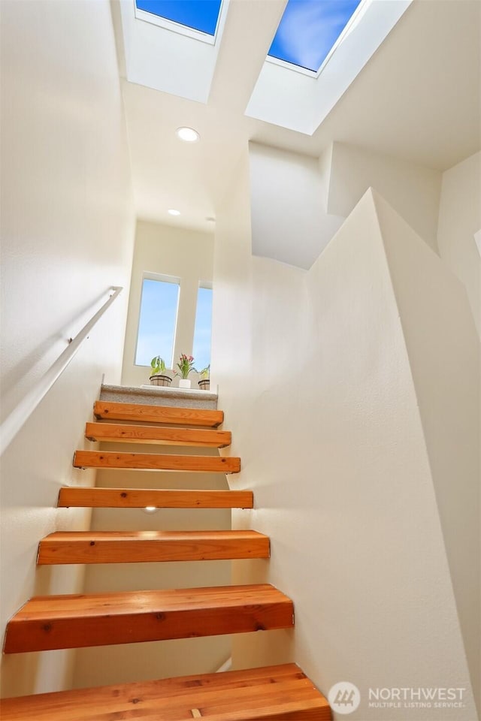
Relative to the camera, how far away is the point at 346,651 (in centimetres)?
103

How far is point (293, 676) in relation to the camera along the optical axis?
1.21 meters

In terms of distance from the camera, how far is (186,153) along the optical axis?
3135 millimetres

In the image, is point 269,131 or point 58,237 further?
point 269,131

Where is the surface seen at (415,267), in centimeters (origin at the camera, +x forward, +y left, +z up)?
(104, -46, 25)

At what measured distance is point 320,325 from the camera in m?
1.44

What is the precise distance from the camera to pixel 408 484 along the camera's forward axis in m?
0.87

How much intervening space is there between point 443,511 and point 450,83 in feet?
8.39

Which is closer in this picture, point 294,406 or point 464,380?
point 464,380

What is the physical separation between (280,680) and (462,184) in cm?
303

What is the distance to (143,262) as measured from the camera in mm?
4539

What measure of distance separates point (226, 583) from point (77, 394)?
2075 mm

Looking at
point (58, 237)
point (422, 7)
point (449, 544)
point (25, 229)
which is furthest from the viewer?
point (422, 7)

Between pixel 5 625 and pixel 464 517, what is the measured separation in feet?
4.00

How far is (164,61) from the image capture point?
259cm

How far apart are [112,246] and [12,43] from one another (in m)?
1.84

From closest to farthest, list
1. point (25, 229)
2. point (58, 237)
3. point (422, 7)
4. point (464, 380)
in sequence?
point (464, 380) → point (25, 229) → point (58, 237) → point (422, 7)

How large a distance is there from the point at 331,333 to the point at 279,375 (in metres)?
0.56

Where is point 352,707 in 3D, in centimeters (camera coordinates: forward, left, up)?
(97, -28, -86)

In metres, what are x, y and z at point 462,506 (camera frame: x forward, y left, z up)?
(0.80, -0.45, -0.30)

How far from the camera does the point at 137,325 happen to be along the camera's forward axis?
4441 millimetres

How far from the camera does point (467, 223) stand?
2545 millimetres

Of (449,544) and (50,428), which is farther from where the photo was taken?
(50,428)
